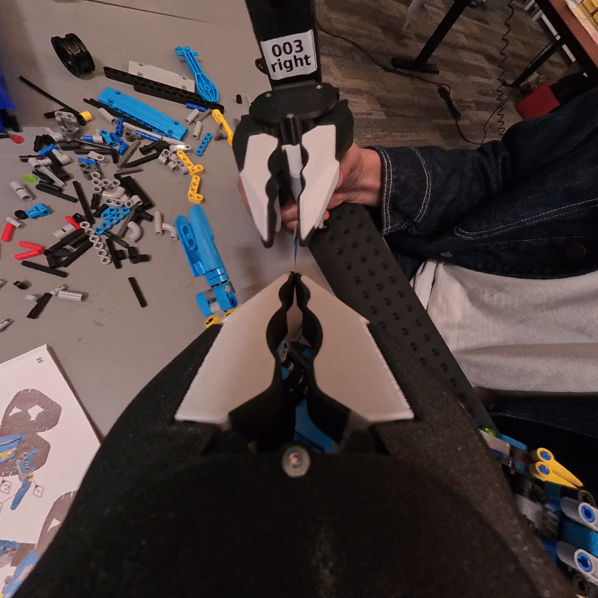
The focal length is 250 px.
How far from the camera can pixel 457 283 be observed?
0.381 metres

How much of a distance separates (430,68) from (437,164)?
8.791ft

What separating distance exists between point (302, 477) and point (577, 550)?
0.454 feet

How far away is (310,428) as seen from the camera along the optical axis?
0.181 meters

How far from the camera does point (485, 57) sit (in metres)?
2.773

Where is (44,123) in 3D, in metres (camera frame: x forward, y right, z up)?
(0.253, -0.256, 0.176)

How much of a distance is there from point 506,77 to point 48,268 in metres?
4.409

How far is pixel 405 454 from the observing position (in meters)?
0.056

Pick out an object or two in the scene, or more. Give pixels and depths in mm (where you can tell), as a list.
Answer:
- grey table (106, 339): 221 mm
- blue arm-like assembly (200, 246): 144 mm
- black perforated band (388, 324)
- black wheel (72, 54): 258 mm

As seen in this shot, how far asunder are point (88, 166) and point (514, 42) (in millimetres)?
5347

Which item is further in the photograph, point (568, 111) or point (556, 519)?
point (568, 111)

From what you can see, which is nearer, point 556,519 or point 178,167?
point 556,519

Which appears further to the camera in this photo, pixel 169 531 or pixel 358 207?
pixel 358 207

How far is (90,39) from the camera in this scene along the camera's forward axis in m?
0.299

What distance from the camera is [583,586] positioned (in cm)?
10.3

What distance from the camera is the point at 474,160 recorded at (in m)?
0.336

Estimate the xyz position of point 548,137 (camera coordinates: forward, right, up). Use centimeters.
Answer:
(29.1, 28.9, 18.7)

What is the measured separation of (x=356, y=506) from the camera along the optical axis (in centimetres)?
4.5
